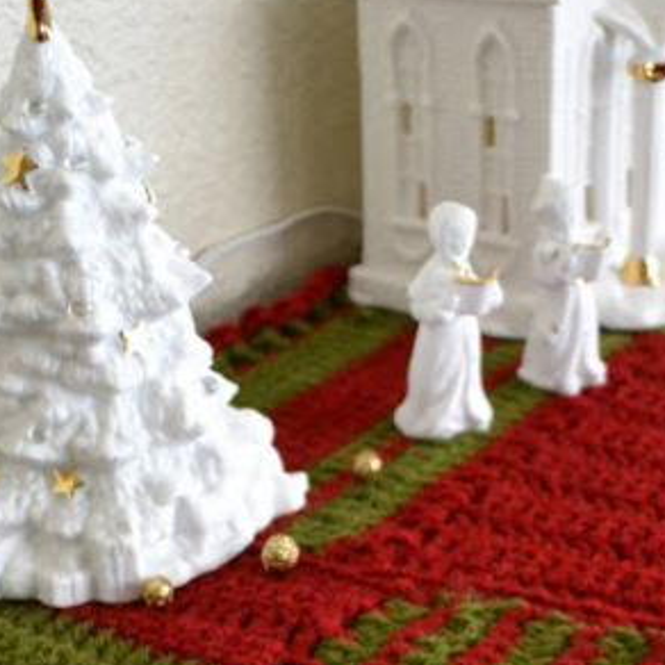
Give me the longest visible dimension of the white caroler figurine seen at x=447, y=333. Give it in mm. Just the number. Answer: 83
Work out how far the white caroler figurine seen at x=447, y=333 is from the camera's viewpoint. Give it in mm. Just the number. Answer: 842
